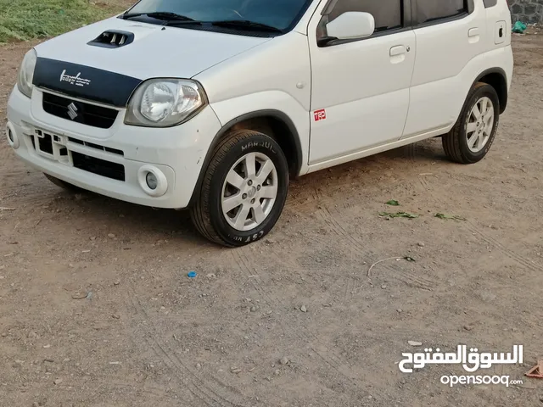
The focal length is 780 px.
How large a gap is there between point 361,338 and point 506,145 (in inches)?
167

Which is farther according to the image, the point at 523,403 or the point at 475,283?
the point at 475,283

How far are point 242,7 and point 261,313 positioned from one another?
7.45 ft

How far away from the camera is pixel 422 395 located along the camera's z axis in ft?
12.0

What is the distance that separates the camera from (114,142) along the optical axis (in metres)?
4.69

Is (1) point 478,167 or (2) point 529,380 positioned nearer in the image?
(2) point 529,380

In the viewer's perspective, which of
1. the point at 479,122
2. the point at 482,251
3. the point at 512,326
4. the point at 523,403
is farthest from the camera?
the point at 479,122

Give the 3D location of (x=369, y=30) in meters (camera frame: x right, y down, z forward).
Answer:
(0.66, -1.17, 5.28)

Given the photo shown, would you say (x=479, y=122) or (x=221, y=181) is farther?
(x=479, y=122)

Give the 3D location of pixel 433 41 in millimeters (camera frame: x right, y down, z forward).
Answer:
(1278, -1278, 6137)

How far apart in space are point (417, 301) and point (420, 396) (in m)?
0.95

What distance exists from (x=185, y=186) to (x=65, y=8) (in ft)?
36.1

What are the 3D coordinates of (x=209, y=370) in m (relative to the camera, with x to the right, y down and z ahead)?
(-0.30, 0.81, 3.81)

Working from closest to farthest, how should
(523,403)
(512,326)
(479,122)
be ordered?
1. (523,403)
2. (512,326)
3. (479,122)

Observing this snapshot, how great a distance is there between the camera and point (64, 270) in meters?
4.77

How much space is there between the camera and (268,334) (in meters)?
4.15

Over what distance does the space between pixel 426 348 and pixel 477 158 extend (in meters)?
3.46

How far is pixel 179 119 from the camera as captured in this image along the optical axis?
15.2 ft

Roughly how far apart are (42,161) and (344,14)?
2.25m

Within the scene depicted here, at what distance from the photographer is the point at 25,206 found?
573 centimetres

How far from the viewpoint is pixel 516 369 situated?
3912 mm

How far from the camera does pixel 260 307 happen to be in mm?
4426

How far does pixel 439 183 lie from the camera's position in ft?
21.7
